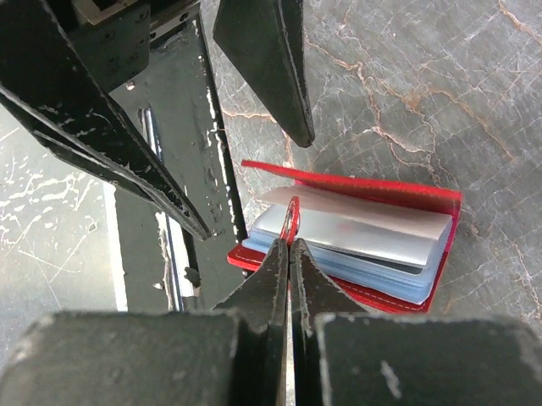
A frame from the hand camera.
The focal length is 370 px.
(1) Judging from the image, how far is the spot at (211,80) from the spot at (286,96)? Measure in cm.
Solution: approx 15cm
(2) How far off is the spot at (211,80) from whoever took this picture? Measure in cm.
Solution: Maybe 30cm.
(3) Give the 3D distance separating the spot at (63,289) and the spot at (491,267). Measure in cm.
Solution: Around 35cm.
